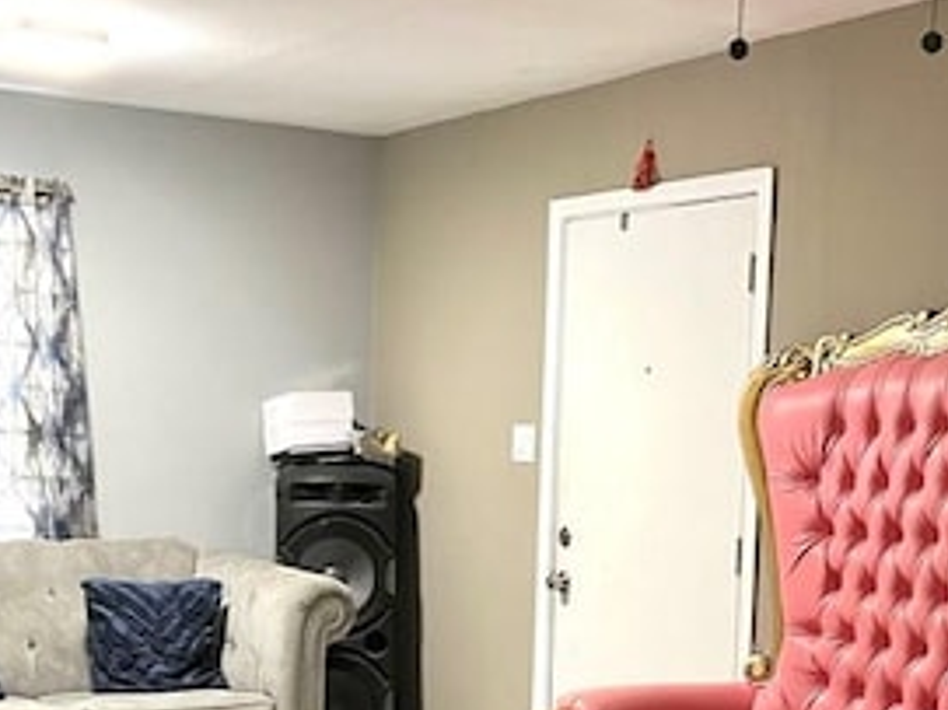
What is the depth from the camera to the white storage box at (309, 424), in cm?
611.3
